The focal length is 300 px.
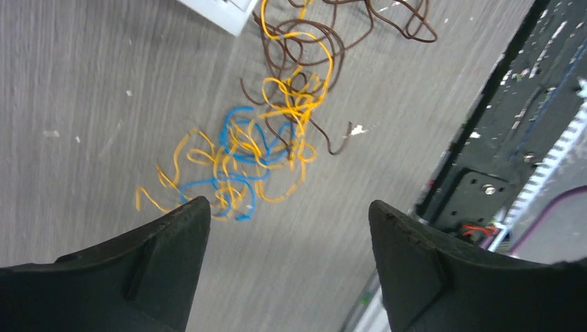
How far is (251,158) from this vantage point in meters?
0.263

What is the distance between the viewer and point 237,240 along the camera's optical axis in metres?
0.297

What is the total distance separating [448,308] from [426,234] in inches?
0.97

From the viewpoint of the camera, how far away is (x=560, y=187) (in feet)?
1.129

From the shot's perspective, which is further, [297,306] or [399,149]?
[297,306]

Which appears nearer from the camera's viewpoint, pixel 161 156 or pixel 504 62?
pixel 161 156

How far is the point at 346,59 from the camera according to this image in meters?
0.242

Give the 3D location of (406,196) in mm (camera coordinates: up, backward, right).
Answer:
(-30, -313, 118)

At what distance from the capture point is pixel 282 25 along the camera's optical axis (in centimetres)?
22.3

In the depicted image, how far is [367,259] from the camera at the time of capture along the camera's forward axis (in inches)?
13.41

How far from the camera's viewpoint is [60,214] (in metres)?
0.253

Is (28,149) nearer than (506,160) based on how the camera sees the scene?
Yes

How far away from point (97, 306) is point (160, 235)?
0.032m

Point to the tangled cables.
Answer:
[257,145]

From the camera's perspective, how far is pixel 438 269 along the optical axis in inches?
3.13

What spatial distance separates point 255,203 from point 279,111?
90mm

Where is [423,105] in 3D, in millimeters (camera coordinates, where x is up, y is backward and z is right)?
(57, -272, 119)

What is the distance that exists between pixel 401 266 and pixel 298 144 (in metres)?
0.172
